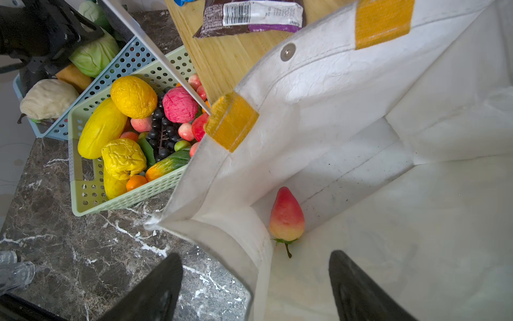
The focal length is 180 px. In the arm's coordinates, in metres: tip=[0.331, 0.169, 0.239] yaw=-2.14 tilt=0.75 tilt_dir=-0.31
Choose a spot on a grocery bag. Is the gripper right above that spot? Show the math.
Grocery bag: pixel (319, 92)
Going straight down, the gripper lands at: (281, 228)
Offset right in the picture ≈ 0.052 m
Offset up in the picture ≈ 0.131 m
Picture right, in the arm's axes = (cos(yaw), sin(yaw)) = (cos(-2.14), sin(-2.14)) = (-0.539, -0.842)
Picture up, in the arm's axes = (-sin(yaw), cos(yaw)) = (0.842, -0.539)
Move = offset right · picture right + offset up · picture up = 0.052 · (-0.539, -0.842) + 0.131 · (0.842, -0.539) = (0.082, -0.114) m
New position = tip + move = (0.331, 0.169) + (0.082, -0.114) = (0.413, 0.055) m
Length of the move = √(0.082² + (-0.114)²) = 0.140 m
Lined up (within 0.02 m)? 0.140 ≥ 0.02, so no
